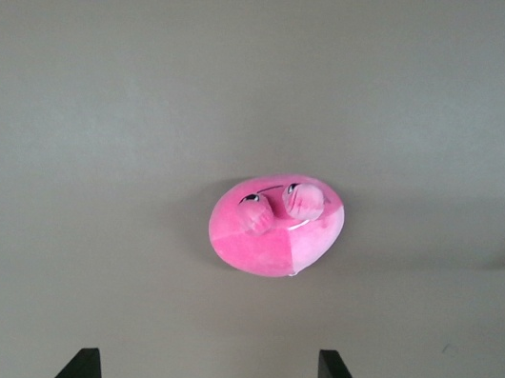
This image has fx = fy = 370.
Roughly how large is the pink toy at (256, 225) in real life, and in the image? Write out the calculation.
Real size: about 18.1 cm
Opposite edges: (209, 225), (342, 225)
Size in the image = 342 - 209 = 133 px
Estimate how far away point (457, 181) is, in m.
0.59
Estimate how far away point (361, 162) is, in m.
0.58
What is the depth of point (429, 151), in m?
0.58
